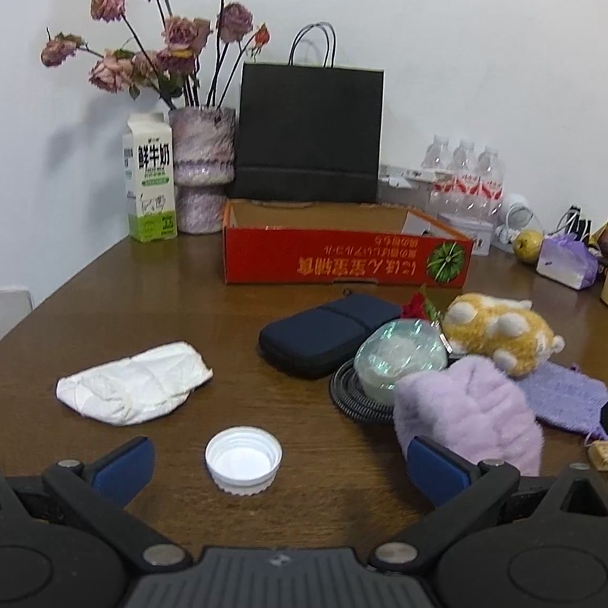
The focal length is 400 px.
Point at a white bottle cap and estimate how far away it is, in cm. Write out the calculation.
Location: (243, 456)
Opposite edges: (205, 460), (280, 460)
Apparent size = 280 − 205 = 75 px
Real size ≈ 4.1 cm
Depth = focal length × real size / apparent size = 400 × 4.1 / 75 = 21.9 cm
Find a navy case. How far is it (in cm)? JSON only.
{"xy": [311, 343], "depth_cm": 30.4}
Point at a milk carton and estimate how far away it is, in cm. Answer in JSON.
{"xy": [149, 151], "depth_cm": 60.0}
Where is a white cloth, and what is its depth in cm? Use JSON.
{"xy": [137, 389], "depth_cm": 26.7}
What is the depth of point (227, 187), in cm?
69.9
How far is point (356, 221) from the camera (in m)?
0.68
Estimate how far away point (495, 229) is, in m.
0.78
